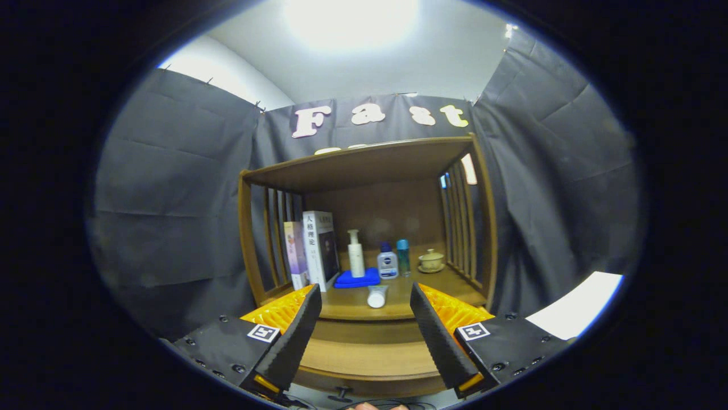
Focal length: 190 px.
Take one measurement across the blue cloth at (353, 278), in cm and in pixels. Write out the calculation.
Physical size: about 13.1 cm
Edge pixels: (335, 281), (379, 275)
Size in pixels = sqrt((379 - 335)^2 + (281 - 275)^2) = 44 px
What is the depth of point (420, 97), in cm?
124.3
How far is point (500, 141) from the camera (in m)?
0.991
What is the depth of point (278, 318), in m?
0.083
